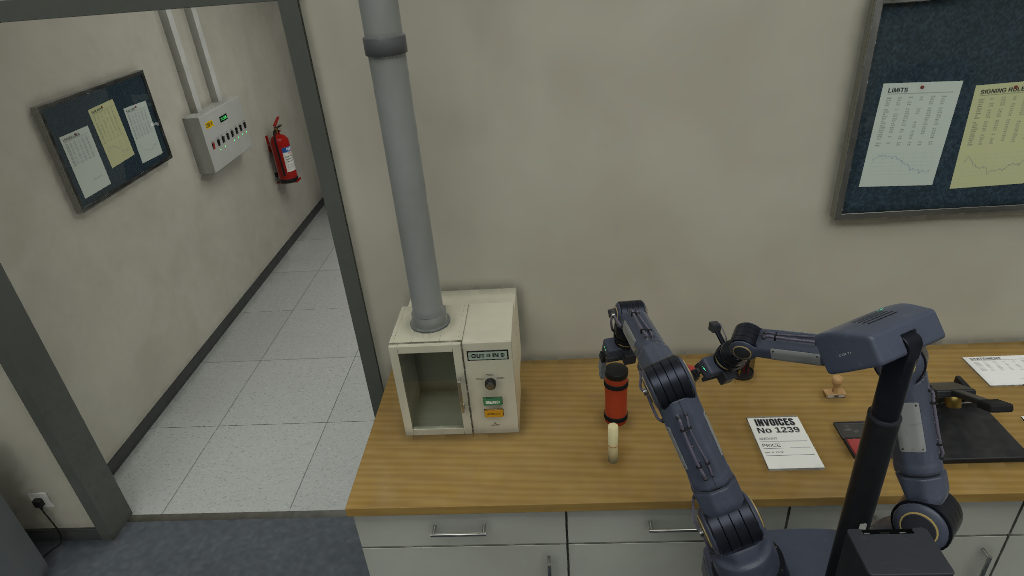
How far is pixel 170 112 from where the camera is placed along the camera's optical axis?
3.784 m

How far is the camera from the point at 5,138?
262.3 cm

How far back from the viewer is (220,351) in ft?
13.333

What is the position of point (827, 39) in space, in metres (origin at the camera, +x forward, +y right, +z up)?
(1.692, 0.847, 0.667)

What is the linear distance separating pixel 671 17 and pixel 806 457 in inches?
49.31

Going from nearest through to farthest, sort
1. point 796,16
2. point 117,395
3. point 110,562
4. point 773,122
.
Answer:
point 796,16 < point 773,122 < point 110,562 < point 117,395

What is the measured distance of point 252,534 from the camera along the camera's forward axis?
276.2cm

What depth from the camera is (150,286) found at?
11.550 feet

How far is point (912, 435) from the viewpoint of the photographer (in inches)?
50.24

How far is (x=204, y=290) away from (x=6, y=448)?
1638mm

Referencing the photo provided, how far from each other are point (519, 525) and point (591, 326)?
714 mm

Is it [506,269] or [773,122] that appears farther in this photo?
[506,269]

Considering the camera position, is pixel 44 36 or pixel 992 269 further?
pixel 44 36

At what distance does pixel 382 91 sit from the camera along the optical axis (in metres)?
1.504

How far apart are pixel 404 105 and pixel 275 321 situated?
3204 millimetres

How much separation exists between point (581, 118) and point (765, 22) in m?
0.540

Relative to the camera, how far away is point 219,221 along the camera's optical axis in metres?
4.286

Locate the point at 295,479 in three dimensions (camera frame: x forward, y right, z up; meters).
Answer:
(3.030, -1.041, -0.921)

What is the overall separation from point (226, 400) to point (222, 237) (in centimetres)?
126.4

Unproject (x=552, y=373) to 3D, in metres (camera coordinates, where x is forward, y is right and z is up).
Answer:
(2.169, 0.139, -0.294)

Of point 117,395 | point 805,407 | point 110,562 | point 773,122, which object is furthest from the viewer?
point 117,395

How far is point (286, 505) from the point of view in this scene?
2.892 metres

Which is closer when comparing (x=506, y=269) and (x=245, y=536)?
(x=506, y=269)
